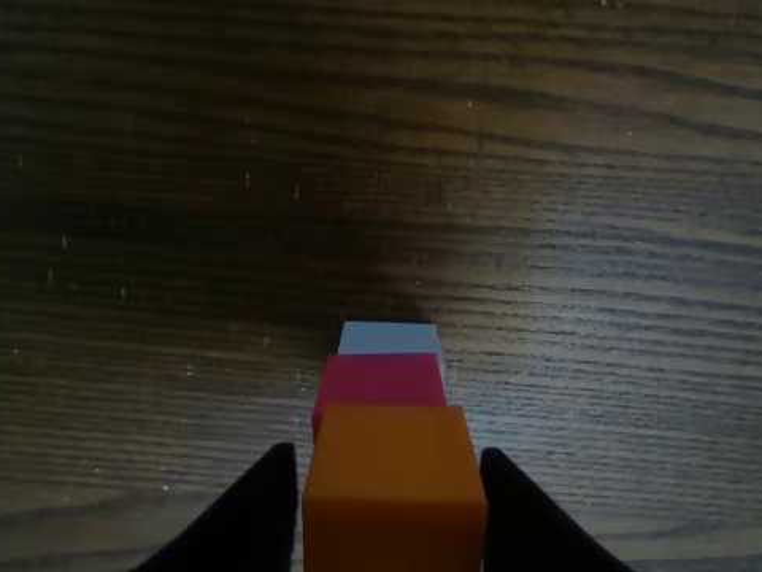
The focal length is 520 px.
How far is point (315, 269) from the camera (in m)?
0.14
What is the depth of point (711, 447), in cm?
15.7
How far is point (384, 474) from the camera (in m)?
0.07
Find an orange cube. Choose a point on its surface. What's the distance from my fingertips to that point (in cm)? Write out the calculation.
Where the fingertips would meet: at (381, 477), depth ≈ 9.7 cm
Orange cube: at (396, 507), depth ≈ 6.9 cm
Forward = object depth − fingertip depth = 6.9 − 9.7 = -2.8 cm
Right of the fingertips ≈ 0.2 cm
Down from the fingertips ≈ -0.6 cm
Distance = √(forward² + right² + down²) = √((-2.8)² + 0.2² + (-0.6)²) = 2.9 cm
